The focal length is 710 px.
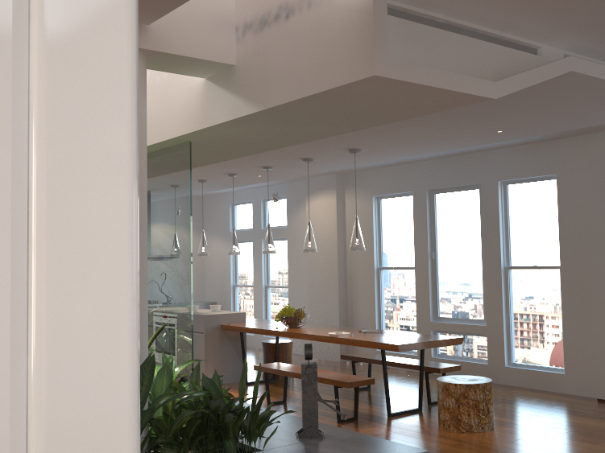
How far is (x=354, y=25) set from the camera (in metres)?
3.32

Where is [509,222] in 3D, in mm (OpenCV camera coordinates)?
(2394, -48, 8376)

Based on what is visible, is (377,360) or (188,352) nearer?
(188,352)

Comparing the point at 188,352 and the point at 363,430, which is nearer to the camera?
the point at 188,352

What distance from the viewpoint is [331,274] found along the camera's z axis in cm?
1042

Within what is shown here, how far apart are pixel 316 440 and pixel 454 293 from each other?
5002mm

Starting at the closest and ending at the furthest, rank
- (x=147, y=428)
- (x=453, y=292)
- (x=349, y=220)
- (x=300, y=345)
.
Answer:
(x=147, y=428)
(x=453, y=292)
(x=349, y=220)
(x=300, y=345)

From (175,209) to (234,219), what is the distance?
25.8 feet

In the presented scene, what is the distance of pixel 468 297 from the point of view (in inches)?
345

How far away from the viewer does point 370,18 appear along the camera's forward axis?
3238mm

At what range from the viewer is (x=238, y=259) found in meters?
12.7

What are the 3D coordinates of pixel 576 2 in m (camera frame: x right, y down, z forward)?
(1.36, -1.12, 3.60)

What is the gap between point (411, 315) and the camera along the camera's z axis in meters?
9.49

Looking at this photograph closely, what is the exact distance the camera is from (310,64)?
356 cm

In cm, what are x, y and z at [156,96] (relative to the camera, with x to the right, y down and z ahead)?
(-100, -89, 486)

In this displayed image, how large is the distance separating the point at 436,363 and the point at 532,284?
161 cm

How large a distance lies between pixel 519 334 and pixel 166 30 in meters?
5.89

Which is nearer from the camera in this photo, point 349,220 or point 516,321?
point 516,321

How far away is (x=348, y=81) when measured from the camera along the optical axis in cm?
335

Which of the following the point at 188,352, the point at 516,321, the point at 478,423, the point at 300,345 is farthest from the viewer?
the point at 300,345

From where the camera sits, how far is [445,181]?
896 cm

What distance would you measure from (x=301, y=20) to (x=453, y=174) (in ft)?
18.3

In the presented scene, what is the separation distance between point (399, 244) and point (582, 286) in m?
2.72
